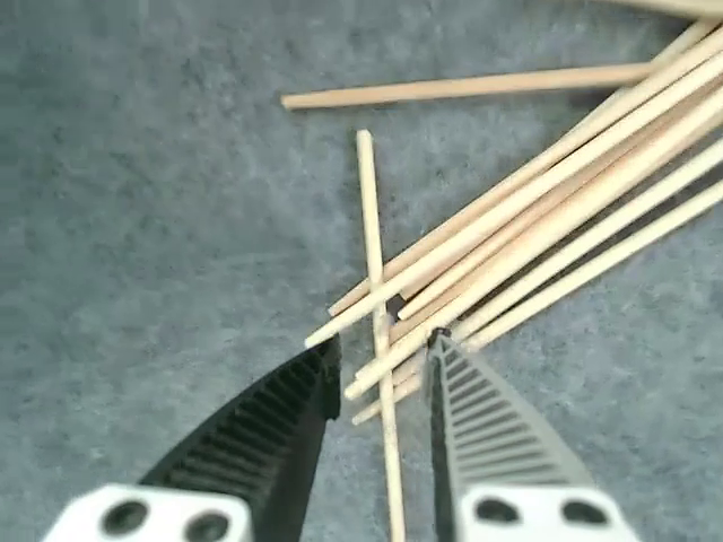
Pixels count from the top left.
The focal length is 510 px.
The point at (x=78, y=461) is it farther from camera than the chopsticks seen at (x=531, y=226)? -> yes
Give me the direct distance from the chopsticks seen at (x=531, y=226) to the point at (x=400, y=296). -> ~5.0cm
Distance of the point at (x=610, y=224) from the lens? -> ~16.1cm
What depth would a depth sensor at the camera report for the point at (x=380, y=291)? -> ~17.3cm
Let me know the depth of the point at (x=604, y=386). -> ~19.3cm
